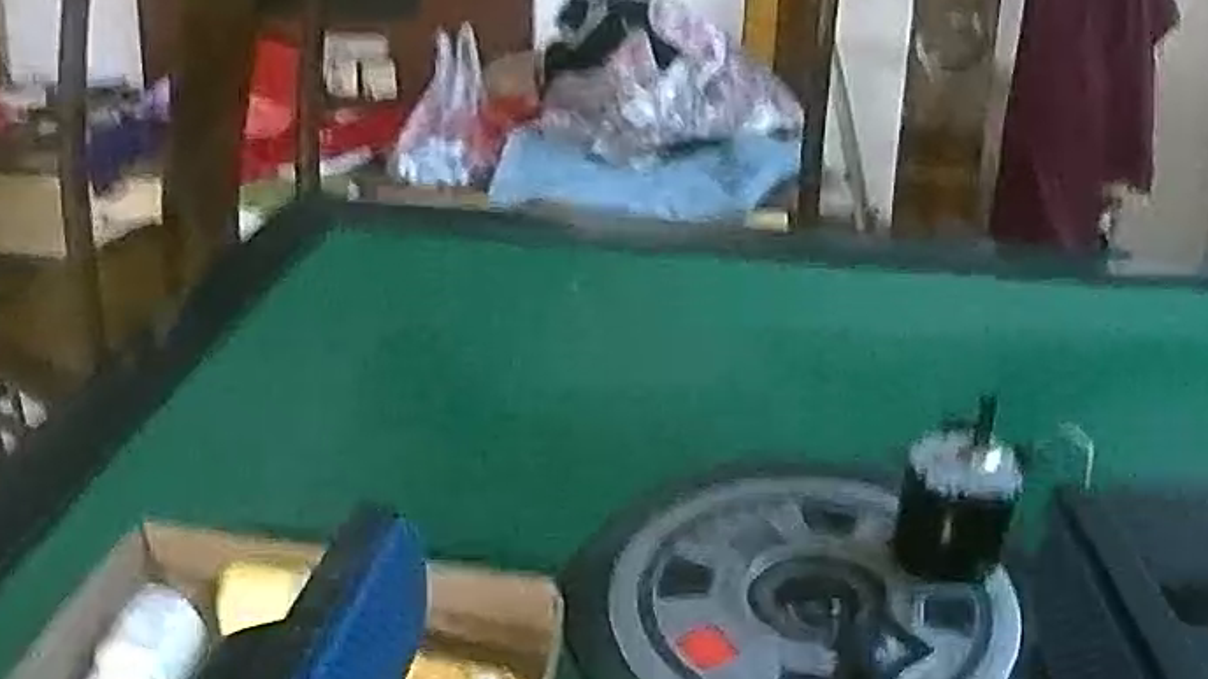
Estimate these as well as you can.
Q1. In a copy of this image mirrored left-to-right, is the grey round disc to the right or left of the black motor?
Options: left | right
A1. right

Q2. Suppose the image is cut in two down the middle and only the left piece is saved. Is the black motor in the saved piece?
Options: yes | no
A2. no

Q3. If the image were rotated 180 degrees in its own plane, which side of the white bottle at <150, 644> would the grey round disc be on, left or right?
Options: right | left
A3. left

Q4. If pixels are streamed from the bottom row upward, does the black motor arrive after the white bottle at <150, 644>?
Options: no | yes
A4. yes

